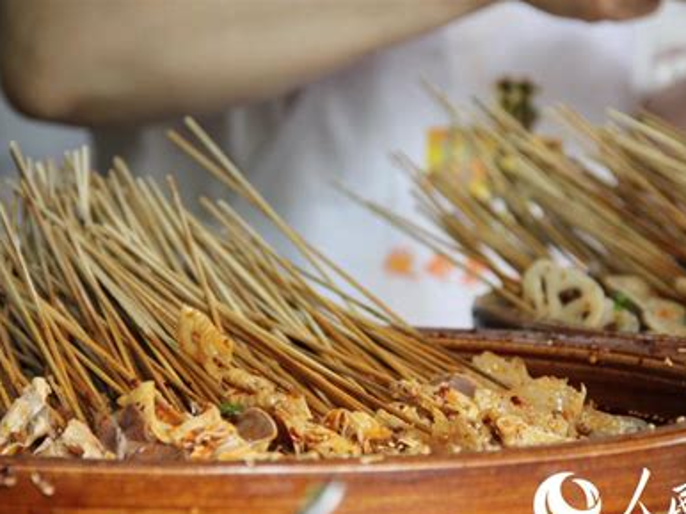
<question>how far away is the white shirt from the camera in this shot
Roughly is fine.</question>
<answer>1.8m.</answer>
